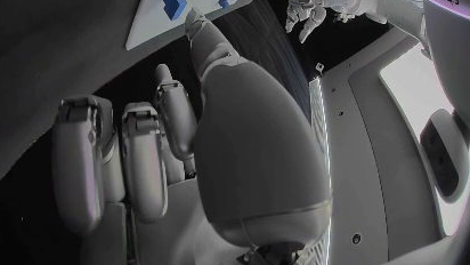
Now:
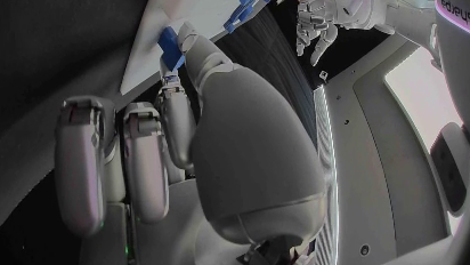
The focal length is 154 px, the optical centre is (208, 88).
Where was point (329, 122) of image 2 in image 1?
[323, 113]
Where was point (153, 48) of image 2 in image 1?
[158, 2]
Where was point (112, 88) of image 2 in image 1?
[118, 42]
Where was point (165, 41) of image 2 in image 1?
out of view
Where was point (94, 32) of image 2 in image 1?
out of view
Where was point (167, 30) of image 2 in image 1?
out of view
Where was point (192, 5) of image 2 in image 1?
out of view
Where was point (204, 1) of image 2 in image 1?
out of view
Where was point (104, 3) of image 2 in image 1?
out of view
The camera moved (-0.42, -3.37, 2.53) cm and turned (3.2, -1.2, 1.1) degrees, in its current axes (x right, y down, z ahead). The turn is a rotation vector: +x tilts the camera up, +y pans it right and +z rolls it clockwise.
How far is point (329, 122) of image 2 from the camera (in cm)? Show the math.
Match in image 1: (323, 113)
Lens distortion: too large to triangulate
Depth by eye ~ 183.1 cm
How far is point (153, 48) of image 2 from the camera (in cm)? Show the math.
Match in image 1: (158, 2)
Lens distortion: too large to triangulate
Depth by eye ~ 13.8 cm
